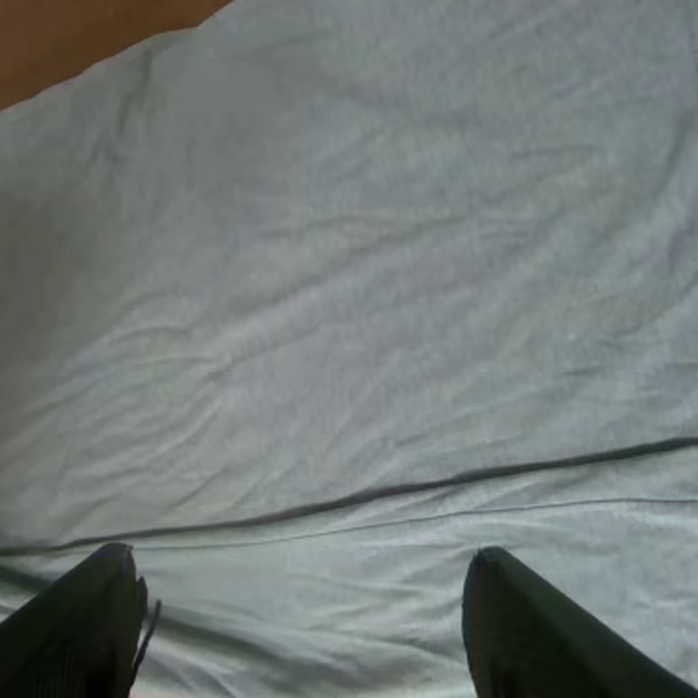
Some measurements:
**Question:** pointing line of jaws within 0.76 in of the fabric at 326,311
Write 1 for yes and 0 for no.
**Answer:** 0

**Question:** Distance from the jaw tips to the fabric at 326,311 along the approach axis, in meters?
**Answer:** About 0.216 m, forward only.

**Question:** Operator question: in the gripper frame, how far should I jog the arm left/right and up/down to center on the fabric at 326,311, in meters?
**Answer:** Move 0.011 m to the right and 0.041 m down.

